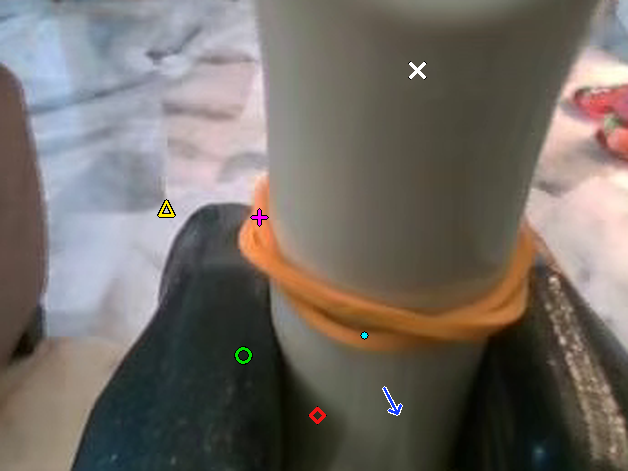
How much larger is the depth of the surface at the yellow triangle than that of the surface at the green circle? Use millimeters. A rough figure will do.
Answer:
1400mm
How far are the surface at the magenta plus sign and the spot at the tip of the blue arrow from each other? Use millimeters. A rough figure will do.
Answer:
22mm
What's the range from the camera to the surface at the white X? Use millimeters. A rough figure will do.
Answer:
76mm
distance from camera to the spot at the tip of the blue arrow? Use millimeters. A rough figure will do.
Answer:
70mm
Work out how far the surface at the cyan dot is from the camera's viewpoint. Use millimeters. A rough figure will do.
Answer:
63mm
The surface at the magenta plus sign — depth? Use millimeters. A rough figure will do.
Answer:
69mm
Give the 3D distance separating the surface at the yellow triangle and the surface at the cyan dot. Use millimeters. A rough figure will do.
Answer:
1436mm
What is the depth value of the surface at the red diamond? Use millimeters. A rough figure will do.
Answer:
71mm
